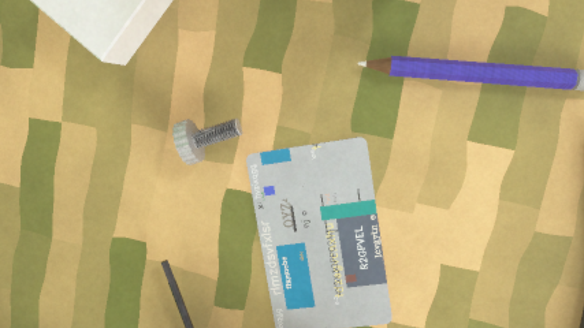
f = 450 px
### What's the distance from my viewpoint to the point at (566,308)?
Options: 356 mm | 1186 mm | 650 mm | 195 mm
195 mm

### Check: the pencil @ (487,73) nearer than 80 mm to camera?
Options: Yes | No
No

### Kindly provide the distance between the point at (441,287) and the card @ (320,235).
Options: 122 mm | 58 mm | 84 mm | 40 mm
58 mm

